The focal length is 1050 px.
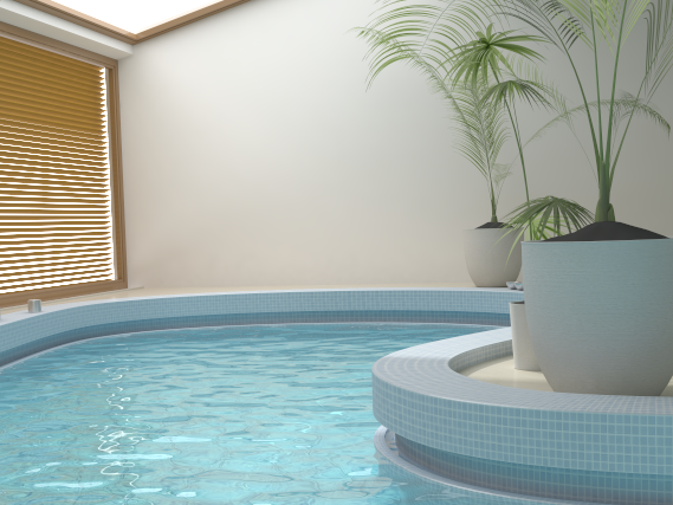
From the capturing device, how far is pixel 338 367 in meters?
7.39

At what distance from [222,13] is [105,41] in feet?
5.08

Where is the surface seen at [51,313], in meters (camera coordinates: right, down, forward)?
(-2.48, 0.53, 8.94)

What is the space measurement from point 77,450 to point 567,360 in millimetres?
2227

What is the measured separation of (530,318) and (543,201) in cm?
83

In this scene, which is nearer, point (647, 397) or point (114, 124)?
point (647, 397)

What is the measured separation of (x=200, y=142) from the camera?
13.5 metres

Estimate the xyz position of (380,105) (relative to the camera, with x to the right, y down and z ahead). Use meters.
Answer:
(0.52, -1.78, 12.95)

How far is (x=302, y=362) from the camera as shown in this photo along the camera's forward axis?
25.3 ft

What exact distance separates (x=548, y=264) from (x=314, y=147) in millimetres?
9146

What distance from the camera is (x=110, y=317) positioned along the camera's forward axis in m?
9.99

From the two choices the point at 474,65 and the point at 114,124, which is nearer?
the point at 474,65

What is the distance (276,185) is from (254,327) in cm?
315

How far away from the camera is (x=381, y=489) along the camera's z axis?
13.0 ft

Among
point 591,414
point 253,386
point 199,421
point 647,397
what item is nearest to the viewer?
point 591,414

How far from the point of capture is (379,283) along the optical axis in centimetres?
1302

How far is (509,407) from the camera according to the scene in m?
3.77

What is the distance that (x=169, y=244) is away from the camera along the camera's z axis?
537 inches

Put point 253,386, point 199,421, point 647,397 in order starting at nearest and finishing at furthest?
point 647,397 → point 199,421 → point 253,386

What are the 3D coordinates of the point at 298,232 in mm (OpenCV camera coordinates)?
(-481, -251, 13239)

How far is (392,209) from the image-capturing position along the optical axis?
42.5 ft

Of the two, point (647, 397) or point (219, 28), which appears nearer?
point (647, 397)

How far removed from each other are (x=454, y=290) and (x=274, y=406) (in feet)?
15.3
